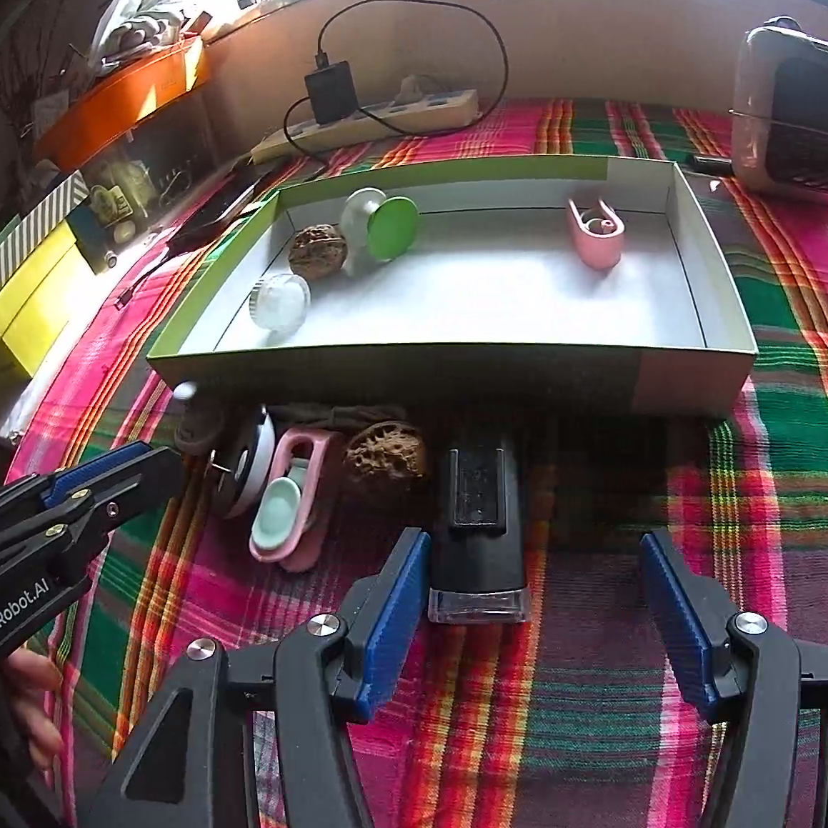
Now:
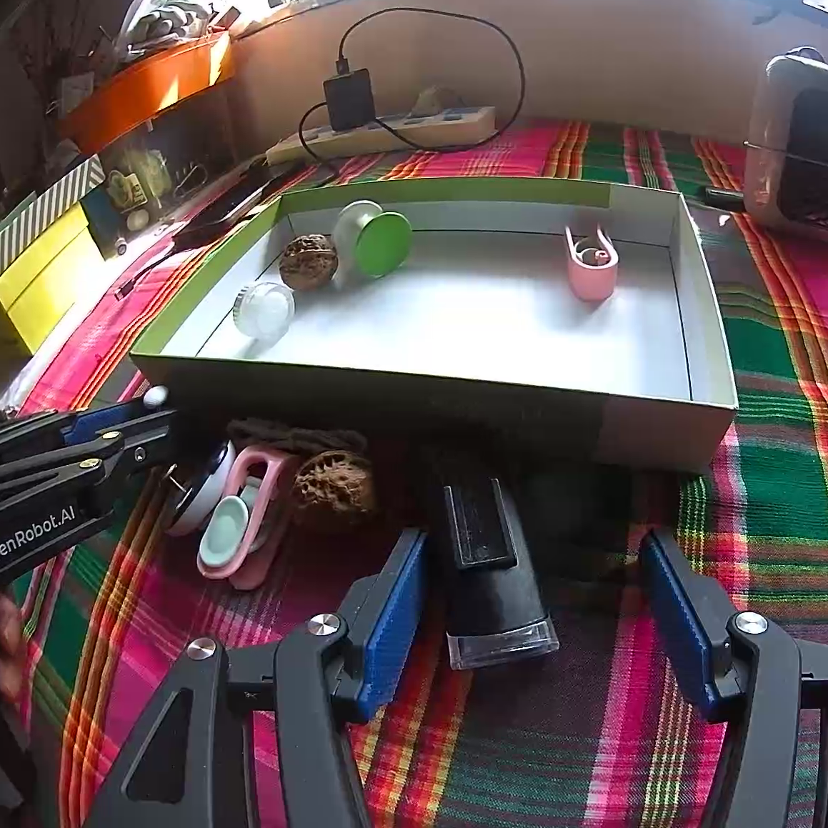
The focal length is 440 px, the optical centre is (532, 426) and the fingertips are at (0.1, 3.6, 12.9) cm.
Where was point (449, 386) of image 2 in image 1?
[476, 351]
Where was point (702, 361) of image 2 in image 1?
[714, 314]
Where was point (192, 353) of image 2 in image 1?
[210, 349]
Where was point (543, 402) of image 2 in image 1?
[569, 360]
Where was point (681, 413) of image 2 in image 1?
[702, 361]
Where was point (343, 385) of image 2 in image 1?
[373, 361]
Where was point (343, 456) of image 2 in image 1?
[393, 426]
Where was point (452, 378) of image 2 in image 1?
[478, 343]
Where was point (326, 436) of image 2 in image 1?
[368, 410]
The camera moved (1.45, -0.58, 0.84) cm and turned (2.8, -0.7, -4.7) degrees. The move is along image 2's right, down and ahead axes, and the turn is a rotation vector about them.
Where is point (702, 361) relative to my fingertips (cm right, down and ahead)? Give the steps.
In image 1: (714, 314)
Lens distortion: too large to triangulate
Estimated depth ≈ 15.5 cm
Right of the camera ≈ 6.4 cm
Down from the camera ≈ -2.4 cm
From the fingertips = (right, down, depth) - fingertips = (6.4, -2.4, 15.5) - (0.1, 3.6, 12.9) = (6.3, -6.0, 2.6) cm
Would closing now pinch that exact spot? no
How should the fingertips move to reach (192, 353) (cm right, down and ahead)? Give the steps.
In image 1: (210, 349)
Lens distortion: too large to triangulate
Estimated depth ≈ 17.1 cm
Right of the camera ≈ -17.2 cm
Down from the camera ≈ -3.7 cm
From the fingertips = (right, down, depth) - fingertips = (-17.2, -3.7, 17.1) - (0.1, 3.6, 12.9) = (-17.3, -7.3, 4.2) cm
Would closing now pinch that exact spot? no
